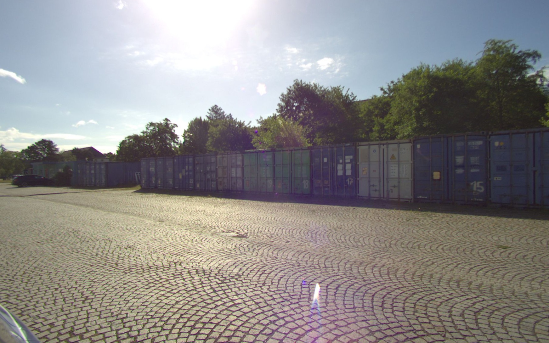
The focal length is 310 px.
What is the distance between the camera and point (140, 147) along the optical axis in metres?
68.5

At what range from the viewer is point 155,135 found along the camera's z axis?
223ft

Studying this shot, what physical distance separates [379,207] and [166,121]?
69.4 metres

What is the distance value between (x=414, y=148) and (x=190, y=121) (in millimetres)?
57076

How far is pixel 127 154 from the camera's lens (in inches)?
2593

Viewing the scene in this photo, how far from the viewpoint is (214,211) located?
11956mm

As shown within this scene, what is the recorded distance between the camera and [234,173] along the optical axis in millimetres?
19550

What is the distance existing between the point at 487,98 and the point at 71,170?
46.3m

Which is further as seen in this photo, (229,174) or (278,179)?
(229,174)

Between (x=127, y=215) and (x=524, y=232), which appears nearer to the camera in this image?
(x=524, y=232)

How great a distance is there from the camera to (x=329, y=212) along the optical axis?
10739 mm

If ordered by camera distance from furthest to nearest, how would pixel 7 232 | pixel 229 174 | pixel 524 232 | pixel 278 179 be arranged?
pixel 229 174, pixel 278 179, pixel 7 232, pixel 524 232

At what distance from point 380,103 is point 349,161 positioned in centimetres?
4193

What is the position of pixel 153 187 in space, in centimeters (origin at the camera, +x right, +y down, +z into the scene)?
(-989, 123, 2548)

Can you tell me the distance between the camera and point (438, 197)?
12340mm

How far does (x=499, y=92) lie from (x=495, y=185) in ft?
73.0

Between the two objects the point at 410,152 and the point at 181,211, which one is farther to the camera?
the point at 410,152

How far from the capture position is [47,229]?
27.4 ft

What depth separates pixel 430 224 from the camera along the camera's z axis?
320 inches

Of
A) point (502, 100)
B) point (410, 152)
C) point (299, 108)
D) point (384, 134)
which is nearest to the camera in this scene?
point (410, 152)

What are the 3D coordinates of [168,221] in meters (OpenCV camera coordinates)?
(-3.36, 1.55, 9.90)

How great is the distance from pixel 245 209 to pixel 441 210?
22.6 feet

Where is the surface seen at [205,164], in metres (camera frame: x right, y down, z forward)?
(-4.76, -0.48, 21.38)
